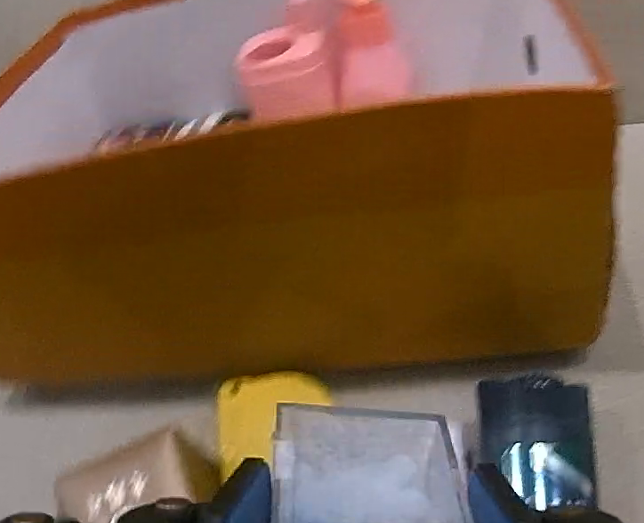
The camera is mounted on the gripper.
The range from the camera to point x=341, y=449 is 127 millimeters.
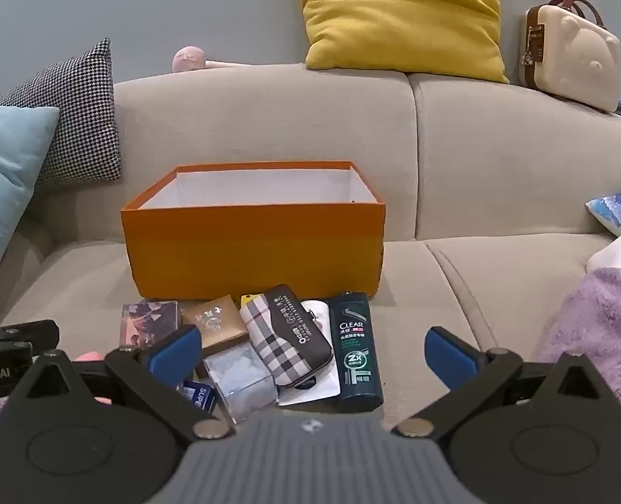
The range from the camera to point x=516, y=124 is 561 millimeters.
